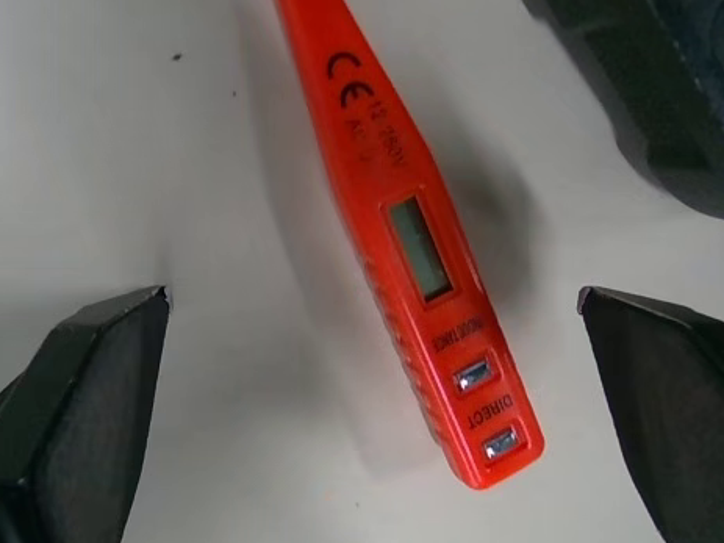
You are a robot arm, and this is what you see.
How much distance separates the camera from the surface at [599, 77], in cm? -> 11.5 centimetres
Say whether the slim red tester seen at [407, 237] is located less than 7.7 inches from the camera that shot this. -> yep
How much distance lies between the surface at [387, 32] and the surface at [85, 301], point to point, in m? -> 0.066 metres
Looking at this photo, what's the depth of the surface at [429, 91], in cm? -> 10.7 centimetres
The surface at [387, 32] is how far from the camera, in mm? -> 103 millimetres
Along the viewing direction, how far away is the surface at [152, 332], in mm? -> 94 millimetres
